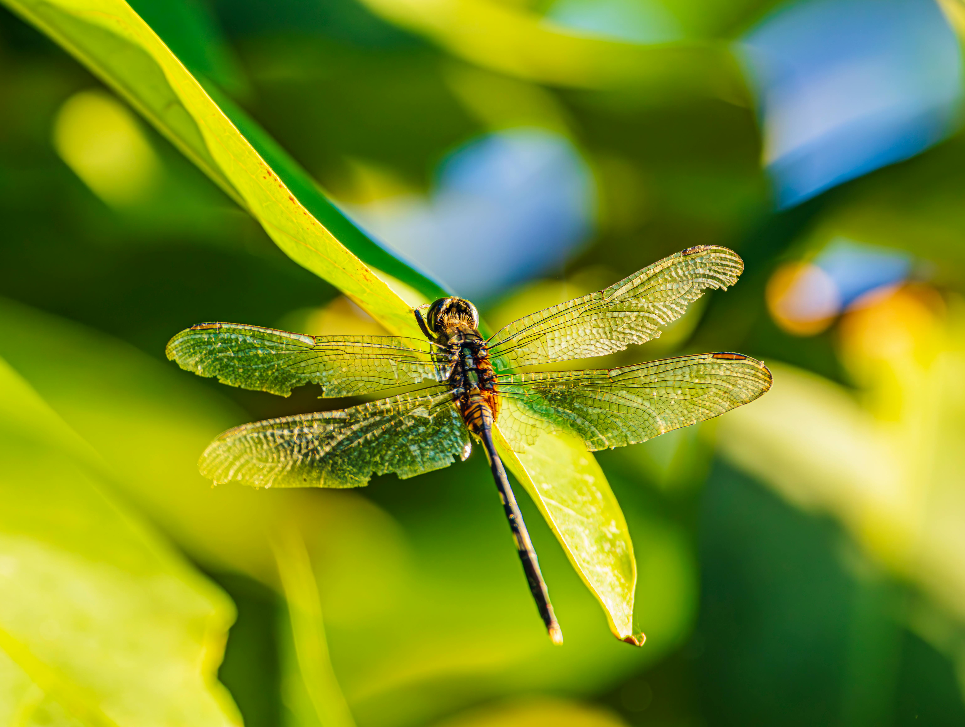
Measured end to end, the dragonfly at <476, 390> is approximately 6.3 centimeters.
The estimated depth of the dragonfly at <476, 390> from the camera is 9.7 centimeters.
